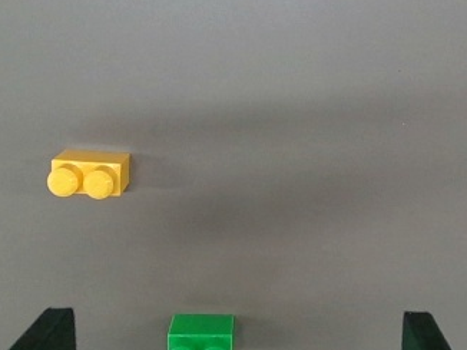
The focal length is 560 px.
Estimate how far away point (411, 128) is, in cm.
54.4
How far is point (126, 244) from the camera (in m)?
0.554
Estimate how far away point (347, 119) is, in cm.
54.0
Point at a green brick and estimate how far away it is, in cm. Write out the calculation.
Location: (201, 337)
Edges: (168, 342), (232, 342)
Apparent size = 232 − 168 = 64 px
Actual size ≈ 6.2 cm
Depth = focal length × actual size / apparent size = 560 × 6.2 / 64 = 54.2 cm
